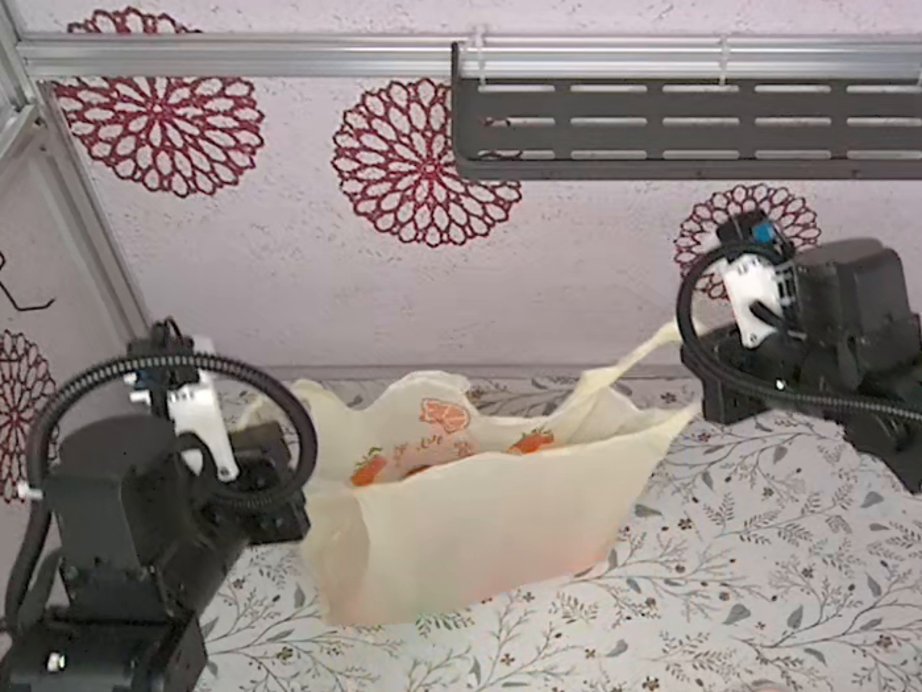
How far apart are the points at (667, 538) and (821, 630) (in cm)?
19.1
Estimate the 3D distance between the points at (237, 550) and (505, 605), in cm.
45.9
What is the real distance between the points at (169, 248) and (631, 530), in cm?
61.8
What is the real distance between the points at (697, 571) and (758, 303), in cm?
42.6
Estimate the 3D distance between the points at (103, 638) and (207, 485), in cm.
13.4
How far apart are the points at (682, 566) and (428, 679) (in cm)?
29.4
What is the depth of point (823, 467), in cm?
115.0
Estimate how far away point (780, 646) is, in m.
1.001
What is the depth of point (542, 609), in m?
1.025
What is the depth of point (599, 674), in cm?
97.7
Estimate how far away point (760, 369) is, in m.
0.698
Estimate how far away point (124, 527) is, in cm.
48.4
